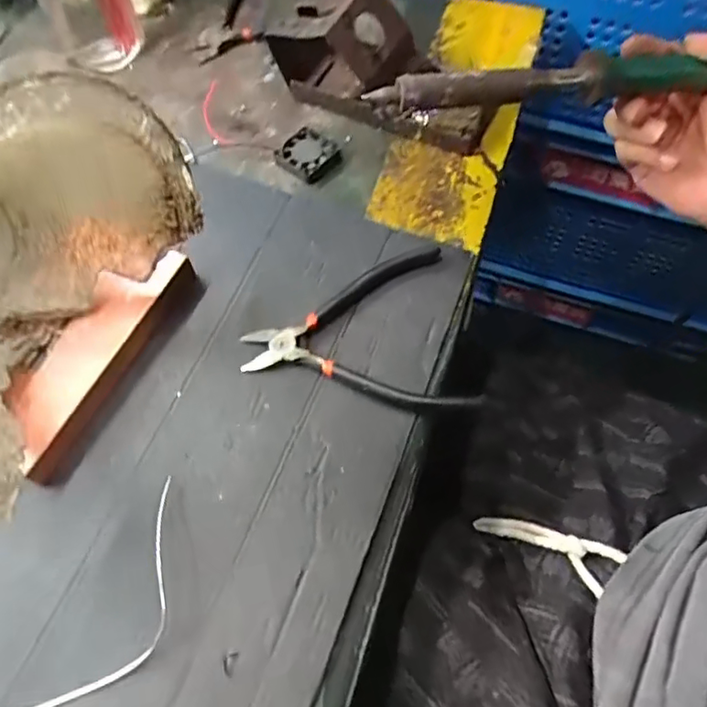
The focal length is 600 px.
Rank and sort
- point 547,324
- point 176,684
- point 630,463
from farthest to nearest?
point 547,324
point 630,463
point 176,684

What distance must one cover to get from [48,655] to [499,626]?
0.857ft

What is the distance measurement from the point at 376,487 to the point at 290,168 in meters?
0.261

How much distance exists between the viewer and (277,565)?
33.3cm

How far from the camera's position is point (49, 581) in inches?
13.14

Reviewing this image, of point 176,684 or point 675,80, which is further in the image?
point 675,80

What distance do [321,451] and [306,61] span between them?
0.318 m

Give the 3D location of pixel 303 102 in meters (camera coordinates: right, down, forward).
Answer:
(-0.043, -0.215, 0.513)

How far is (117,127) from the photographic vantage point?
29.6cm

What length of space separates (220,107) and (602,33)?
0.376 metres

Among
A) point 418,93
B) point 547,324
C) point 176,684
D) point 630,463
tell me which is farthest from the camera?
point 547,324

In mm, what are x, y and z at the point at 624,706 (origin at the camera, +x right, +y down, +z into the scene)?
(151, 198, 336)

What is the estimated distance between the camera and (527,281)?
933 millimetres

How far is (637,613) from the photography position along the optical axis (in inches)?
14.24

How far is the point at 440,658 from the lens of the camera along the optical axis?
37.5 cm

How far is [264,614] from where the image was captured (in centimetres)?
32.3

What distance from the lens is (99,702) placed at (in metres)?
0.304

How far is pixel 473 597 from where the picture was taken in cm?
39.3

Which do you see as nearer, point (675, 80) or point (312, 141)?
point (675, 80)

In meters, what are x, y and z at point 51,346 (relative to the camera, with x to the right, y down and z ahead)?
(-0.193, -0.004, 0.385)

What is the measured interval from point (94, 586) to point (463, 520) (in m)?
0.279

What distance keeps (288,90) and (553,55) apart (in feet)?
1.022

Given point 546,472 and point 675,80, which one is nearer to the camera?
point 675,80
